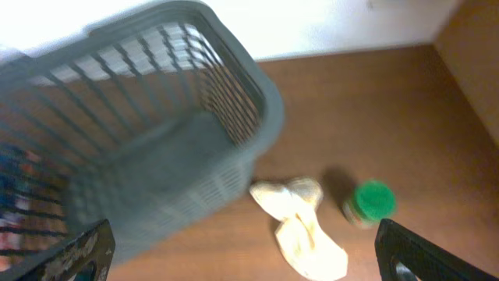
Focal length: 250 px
The off-center distance of the jar from the gripper centerline is 0.20 metres to the right.
The approach depth from the fingertips to the jar is about 0.27 metres.
